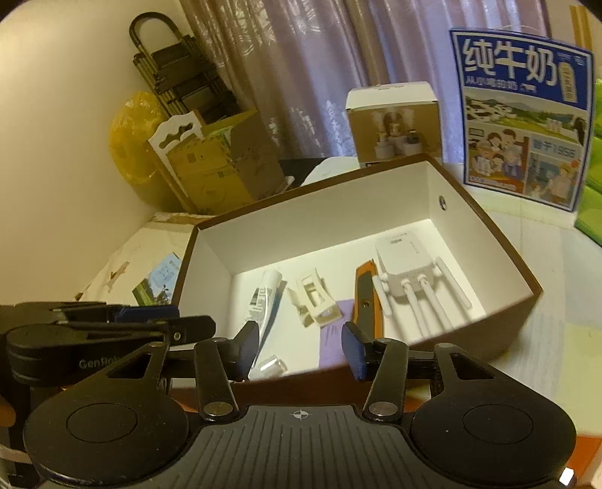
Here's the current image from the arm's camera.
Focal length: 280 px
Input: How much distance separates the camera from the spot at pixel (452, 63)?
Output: 864 mm from the camera.
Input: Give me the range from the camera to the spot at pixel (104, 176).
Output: I'd estimate 1192 mm.
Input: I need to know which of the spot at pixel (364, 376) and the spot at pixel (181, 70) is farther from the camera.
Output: The farther one is the spot at pixel (181, 70).
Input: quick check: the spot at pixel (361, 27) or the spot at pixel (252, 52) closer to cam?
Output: That's the spot at pixel (361, 27).
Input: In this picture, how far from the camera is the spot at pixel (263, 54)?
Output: Somewhere near 1257 mm.
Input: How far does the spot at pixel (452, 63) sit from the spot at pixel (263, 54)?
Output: That's roughly 999 mm.
